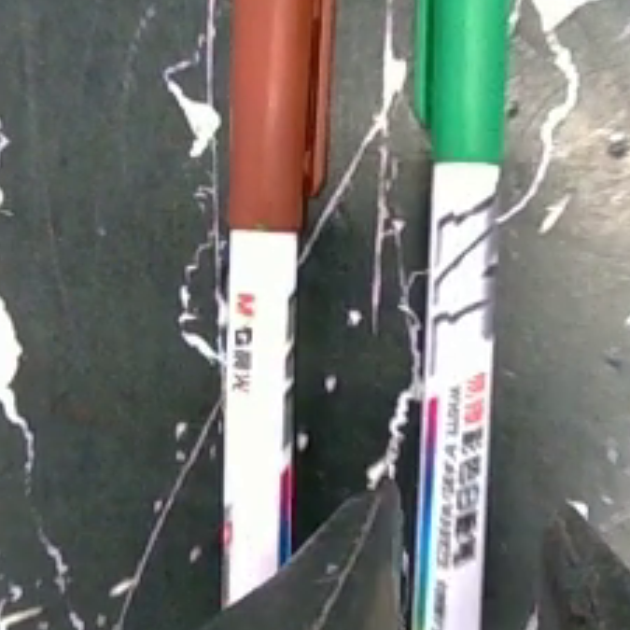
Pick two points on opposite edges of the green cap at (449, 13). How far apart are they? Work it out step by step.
Actual span ≈ 1.3 cm
Edges: (418, 12), (507, 17)
Span in pixels = √((507 - 418)² + (17 - 12)²) = 89 px
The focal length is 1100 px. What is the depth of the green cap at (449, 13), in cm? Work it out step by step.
Depth = focal length · actual span / span in pixels = 1100 · 1.3 / 89 = 16.1 cm
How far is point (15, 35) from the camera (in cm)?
16.8
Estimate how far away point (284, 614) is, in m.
0.10
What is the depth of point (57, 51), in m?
0.17
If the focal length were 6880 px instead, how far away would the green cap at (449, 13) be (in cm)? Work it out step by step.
Depth = focal length · actual span / span in pixels = 6880 · 1.3 / 89 = 100.5 cm
